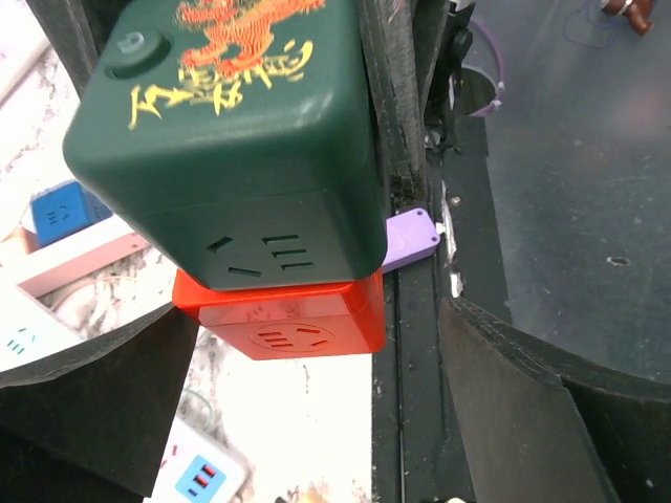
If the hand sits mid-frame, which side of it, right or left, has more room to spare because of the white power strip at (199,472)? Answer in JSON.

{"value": "right"}

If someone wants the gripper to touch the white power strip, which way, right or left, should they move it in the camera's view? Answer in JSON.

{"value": "left"}

